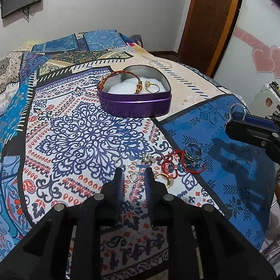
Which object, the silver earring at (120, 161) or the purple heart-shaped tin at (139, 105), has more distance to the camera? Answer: the purple heart-shaped tin
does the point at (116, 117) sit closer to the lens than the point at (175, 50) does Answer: yes
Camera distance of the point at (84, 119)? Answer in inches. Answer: 6.5 inches
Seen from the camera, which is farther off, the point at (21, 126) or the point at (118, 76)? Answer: the point at (118, 76)
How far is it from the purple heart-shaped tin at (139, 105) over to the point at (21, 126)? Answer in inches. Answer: 6.4 inches
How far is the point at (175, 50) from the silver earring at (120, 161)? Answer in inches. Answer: 92.5 inches
